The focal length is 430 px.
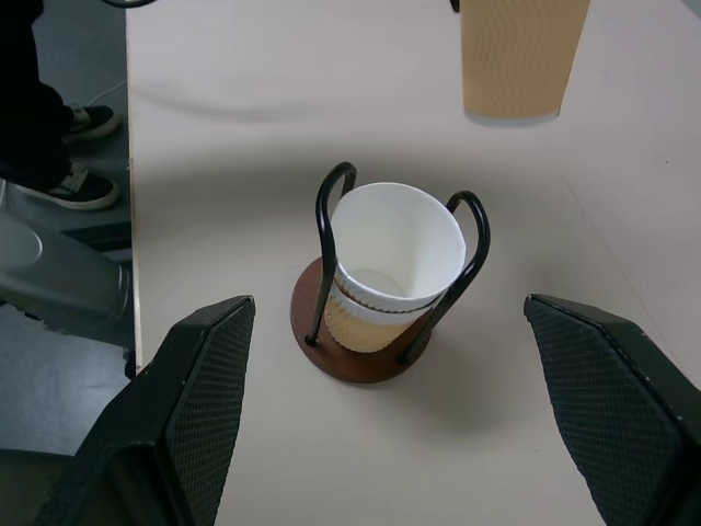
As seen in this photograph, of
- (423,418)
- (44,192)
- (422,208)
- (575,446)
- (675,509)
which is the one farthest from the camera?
(44,192)

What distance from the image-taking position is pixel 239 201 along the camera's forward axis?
362 millimetres

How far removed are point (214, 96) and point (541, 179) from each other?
0.329 metres

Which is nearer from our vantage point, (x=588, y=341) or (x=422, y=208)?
(x=588, y=341)

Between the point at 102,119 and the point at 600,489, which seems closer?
the point at 600,489

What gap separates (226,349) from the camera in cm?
8.3

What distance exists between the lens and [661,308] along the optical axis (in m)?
0.372

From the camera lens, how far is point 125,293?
50.5 cm

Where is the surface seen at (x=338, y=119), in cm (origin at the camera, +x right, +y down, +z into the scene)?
(-0.6, -14.0, 42.3)

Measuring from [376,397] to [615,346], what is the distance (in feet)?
0.778

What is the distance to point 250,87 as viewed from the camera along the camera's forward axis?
0.430 m

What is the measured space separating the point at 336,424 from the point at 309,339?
2.30 inches

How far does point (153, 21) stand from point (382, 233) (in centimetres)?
38.5

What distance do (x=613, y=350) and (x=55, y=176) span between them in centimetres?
124.4

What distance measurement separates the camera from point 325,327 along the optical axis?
30.4 centimetres

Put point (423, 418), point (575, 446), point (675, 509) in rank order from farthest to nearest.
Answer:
1. point (423, 418)
2. point (575, 446)
3. point (675, 509)

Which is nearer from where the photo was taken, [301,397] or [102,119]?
[301,397]

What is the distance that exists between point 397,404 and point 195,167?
0.839ft

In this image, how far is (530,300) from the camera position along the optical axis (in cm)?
10.3

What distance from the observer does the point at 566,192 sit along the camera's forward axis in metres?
0.420

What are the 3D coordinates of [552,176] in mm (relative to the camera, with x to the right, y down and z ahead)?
(206, -85, 427)

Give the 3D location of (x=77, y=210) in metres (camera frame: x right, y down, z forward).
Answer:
(-0.695, -0.136, 1.116)

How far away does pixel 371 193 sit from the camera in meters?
0.234
